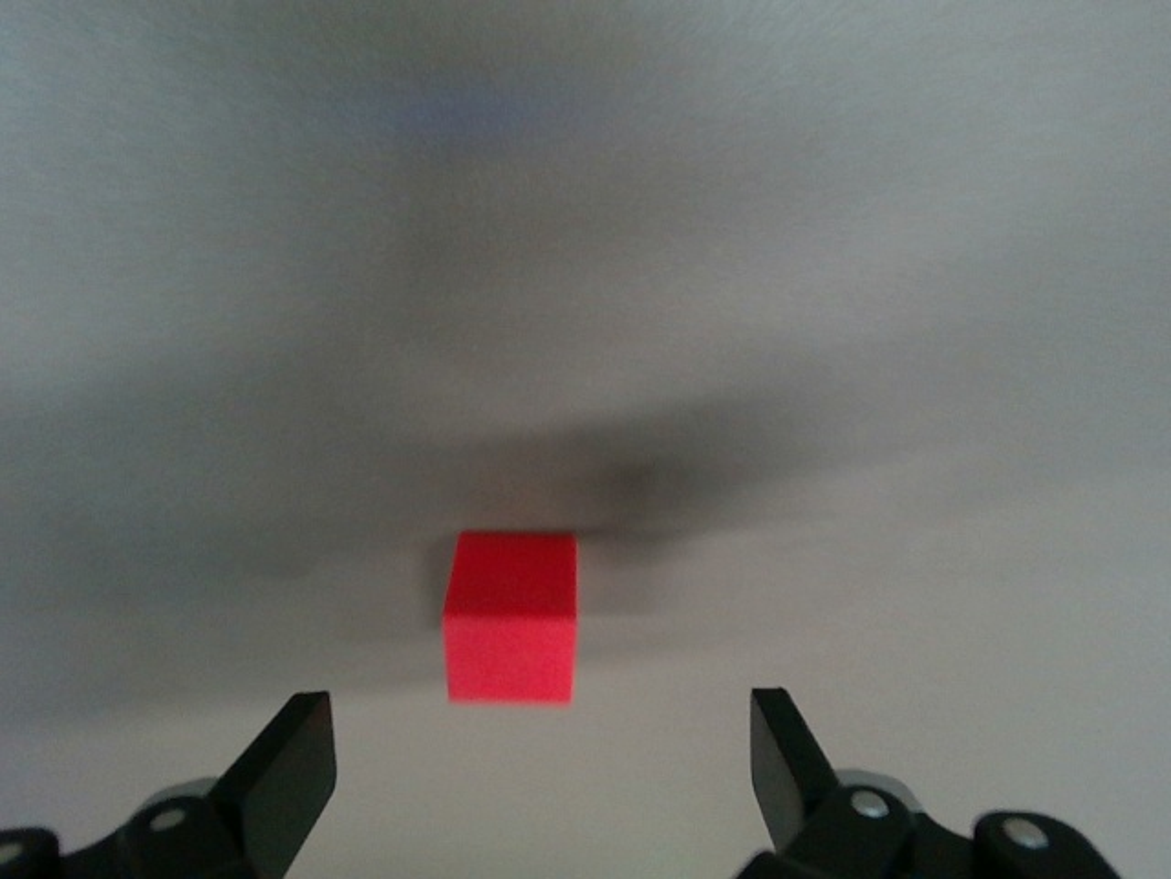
<question>How wide is the red cube, for grasping purposes, in centimeters?</question>
<answer>3.6cm</answer>
